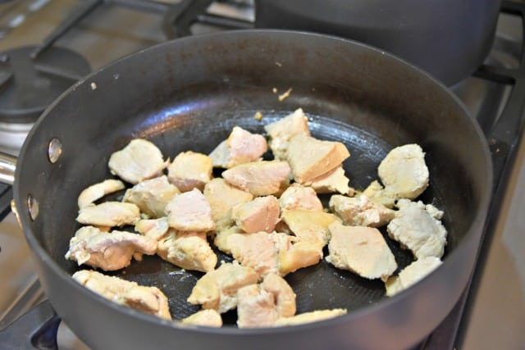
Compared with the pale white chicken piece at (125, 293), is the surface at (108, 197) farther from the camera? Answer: yes
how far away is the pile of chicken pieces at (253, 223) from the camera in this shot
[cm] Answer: 54.9 cm
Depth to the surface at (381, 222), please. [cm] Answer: 56.4 cm
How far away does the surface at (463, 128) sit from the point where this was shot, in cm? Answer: 55.5 cm
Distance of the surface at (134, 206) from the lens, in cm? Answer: 57.6 cm
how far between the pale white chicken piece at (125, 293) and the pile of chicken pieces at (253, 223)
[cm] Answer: 8.8 cm
